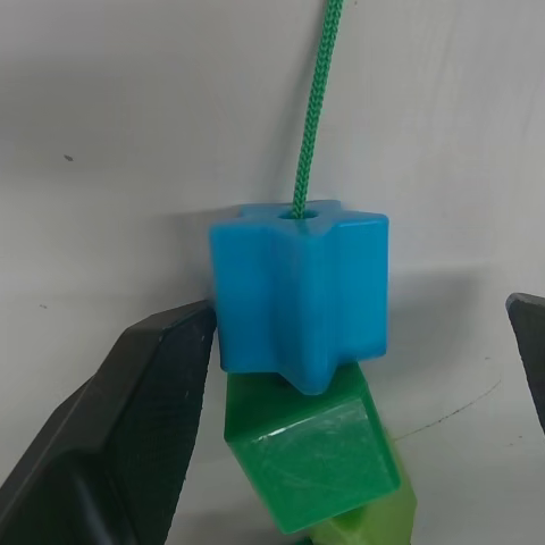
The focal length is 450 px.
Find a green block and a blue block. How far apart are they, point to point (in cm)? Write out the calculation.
Green block: at (313, 453), depth ~ 8.8 cm
Blue block: at (301, 283), depth ~ 7.6 cm
Difference in the image plane ~ 3.4 cm
Depth difference = 8.8 - 7.6 = 1.2 cm
Straight-line distance = sqrt(difference in the image plane**2 + depth difference**2) = sqrt(3.4**2 + 1.2**2) = 3.6 cm
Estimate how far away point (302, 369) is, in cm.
8.1
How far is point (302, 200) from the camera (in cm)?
9.4
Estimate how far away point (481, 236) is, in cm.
11.2
